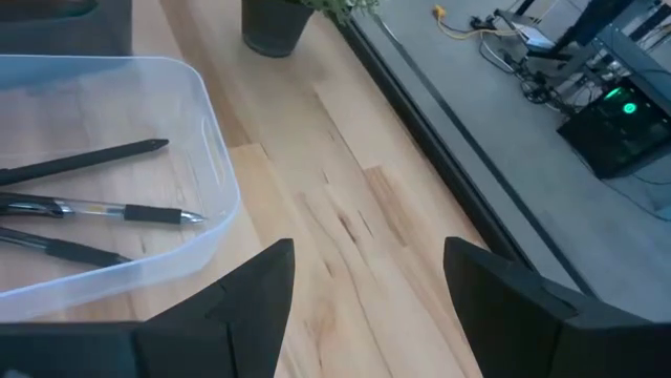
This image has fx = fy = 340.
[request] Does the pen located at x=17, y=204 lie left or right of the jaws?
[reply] Left.
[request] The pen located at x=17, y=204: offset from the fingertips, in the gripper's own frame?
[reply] Left 222 mm, down 31 mm, forward 110 mm.
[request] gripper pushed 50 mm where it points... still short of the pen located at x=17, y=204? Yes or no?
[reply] Yes.
